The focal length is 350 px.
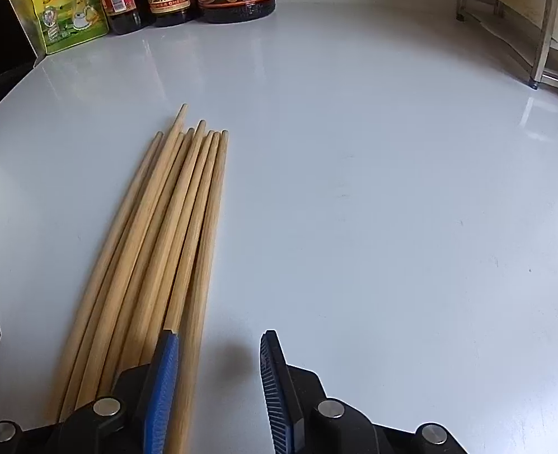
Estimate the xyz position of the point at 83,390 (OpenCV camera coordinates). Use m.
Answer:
(-0.075, 0.064, 0.108)

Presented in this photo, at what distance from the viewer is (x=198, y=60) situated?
305 millimetres

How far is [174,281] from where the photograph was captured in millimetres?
147

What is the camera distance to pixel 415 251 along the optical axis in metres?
0.159

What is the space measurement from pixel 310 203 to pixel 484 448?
144mm

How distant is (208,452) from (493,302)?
0.142 meters

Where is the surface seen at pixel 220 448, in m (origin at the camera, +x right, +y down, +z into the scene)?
(-0.019, 0.081, 0.106)

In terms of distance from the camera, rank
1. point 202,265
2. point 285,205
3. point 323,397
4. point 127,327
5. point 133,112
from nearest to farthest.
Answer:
1. point 323,397
2. point 127,327
3. point 202,265
4. point 285,205
5. point 133,112

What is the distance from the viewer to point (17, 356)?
0.412 feet

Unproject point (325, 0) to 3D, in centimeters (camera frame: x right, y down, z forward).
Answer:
(8.3, -33.2, 42.5)

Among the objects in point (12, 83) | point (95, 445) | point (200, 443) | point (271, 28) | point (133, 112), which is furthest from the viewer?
point (12, 83)

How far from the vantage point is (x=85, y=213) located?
7.23 inches

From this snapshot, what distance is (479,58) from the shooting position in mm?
312

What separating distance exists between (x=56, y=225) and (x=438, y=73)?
335 millimetres

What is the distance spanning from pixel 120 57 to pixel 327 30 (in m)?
0.242

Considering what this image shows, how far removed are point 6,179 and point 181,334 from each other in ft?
0.714

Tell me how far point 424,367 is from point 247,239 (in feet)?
0.330

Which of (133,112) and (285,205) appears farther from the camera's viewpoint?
(133,112)

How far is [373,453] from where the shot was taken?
2.40 inches

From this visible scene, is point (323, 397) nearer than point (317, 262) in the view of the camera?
Yes

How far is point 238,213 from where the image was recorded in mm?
177

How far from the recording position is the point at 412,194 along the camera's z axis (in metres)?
0.181

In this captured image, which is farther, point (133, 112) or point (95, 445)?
point (133, 112)
